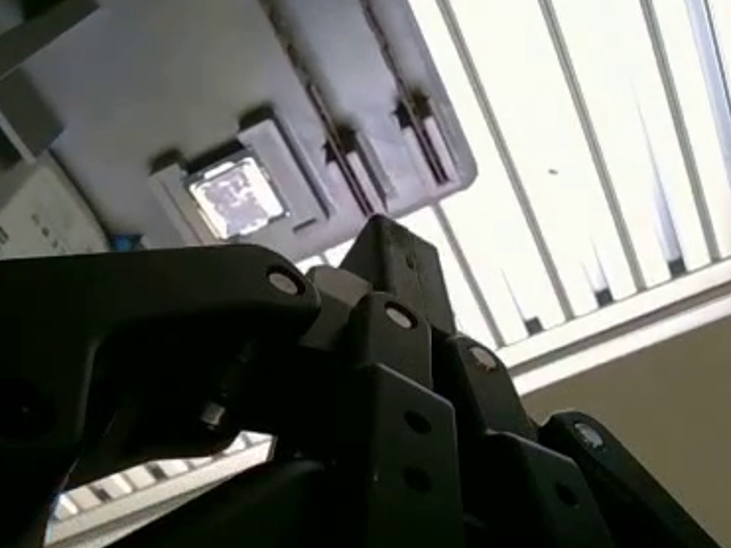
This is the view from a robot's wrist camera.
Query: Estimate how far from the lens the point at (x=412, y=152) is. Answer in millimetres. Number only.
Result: 343
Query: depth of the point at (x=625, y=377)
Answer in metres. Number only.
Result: 0.466
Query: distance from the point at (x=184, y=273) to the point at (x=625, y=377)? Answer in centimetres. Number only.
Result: 41.0
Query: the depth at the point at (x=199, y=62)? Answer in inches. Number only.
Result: 13.2
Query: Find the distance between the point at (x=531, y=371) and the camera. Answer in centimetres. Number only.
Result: 43.4
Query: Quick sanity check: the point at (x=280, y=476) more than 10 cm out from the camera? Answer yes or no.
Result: No
